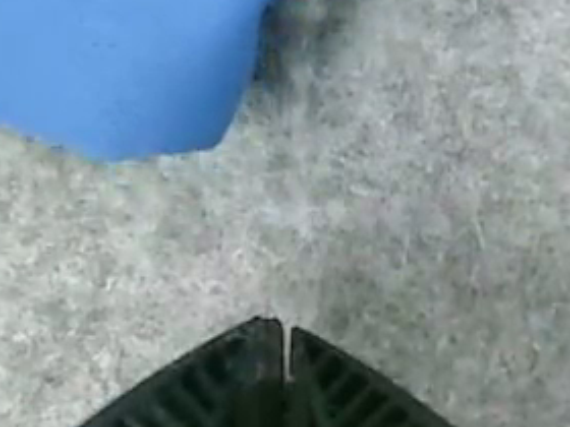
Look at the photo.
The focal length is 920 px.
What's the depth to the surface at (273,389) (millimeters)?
118 mm
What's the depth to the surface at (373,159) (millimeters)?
140 mm
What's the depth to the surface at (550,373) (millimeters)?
133 mm
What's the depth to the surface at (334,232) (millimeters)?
140 mm
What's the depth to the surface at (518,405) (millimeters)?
133 mm
